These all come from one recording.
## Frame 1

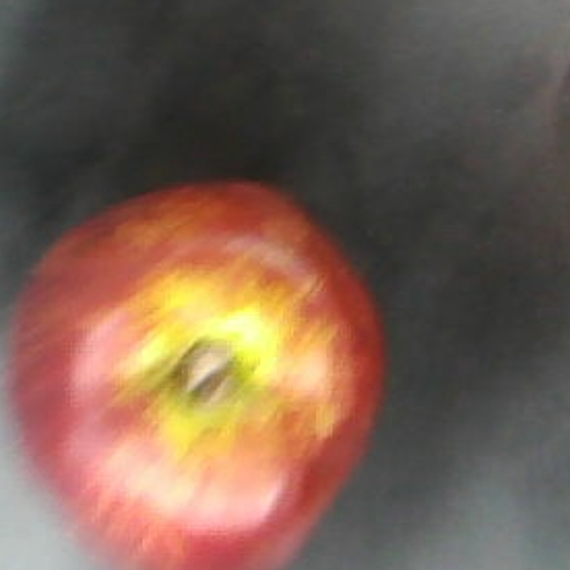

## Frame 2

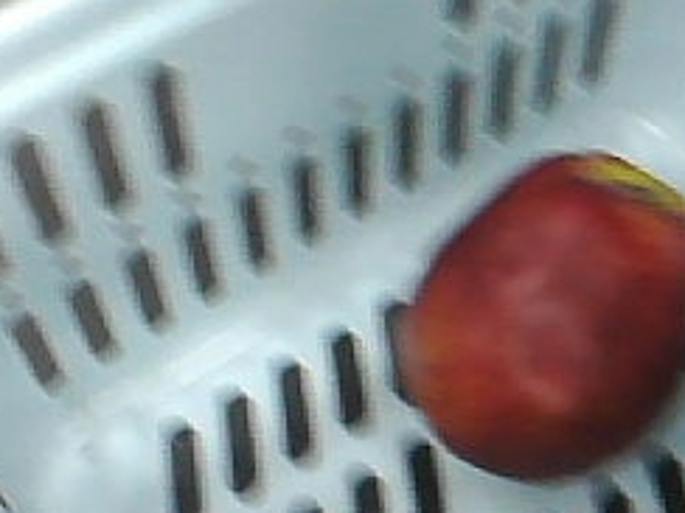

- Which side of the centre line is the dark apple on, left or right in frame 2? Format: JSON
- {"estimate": "right"}
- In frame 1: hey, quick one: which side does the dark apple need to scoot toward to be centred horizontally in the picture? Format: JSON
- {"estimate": "right"}
